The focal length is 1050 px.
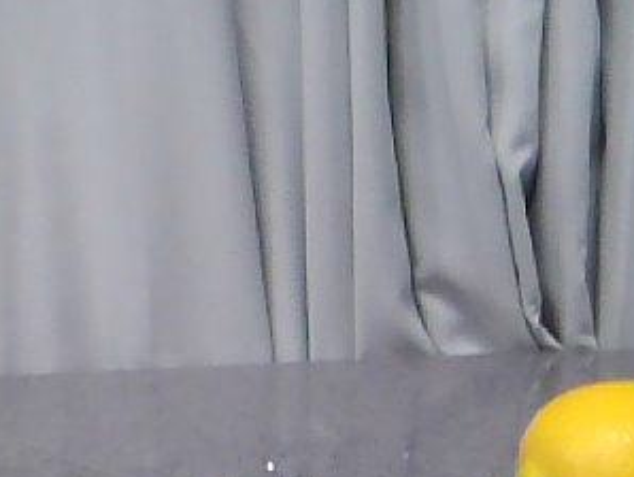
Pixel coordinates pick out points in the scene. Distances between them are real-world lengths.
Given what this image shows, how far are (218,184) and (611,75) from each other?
0.281 m

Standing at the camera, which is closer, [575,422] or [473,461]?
[575,422]

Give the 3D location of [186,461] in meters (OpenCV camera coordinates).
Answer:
(-0.069, 0.117, 0.544)

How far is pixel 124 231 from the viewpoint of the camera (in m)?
0.714

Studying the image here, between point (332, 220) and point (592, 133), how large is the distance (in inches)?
7.42

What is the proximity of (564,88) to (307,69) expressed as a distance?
0.570ft

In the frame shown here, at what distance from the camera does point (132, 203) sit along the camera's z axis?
71.1cm

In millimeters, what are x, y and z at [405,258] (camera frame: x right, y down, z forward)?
(62, 14, 742)

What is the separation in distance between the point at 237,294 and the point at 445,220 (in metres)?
0.154

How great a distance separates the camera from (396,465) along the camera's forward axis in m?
0.535

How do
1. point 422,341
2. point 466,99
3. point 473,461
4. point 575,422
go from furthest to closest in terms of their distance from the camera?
point 422,341 > point 466,99 > point 473,461 > point 575,422

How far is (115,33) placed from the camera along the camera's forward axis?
0.696 meters

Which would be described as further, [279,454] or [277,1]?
[277,1]

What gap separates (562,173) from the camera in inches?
28.70

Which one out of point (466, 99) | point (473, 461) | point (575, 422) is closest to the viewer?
point (575, 422)

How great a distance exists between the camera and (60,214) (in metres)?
0.720

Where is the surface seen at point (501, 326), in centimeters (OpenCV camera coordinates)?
(13.1, 6.3, 75.5)

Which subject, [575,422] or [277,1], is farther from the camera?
[277,1]

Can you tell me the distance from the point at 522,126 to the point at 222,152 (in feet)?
0.661

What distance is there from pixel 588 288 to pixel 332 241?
0.189 meters

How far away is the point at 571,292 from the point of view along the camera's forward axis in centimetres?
75.0

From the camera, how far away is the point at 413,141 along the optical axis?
732 mm

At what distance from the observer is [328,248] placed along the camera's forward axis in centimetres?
72.6
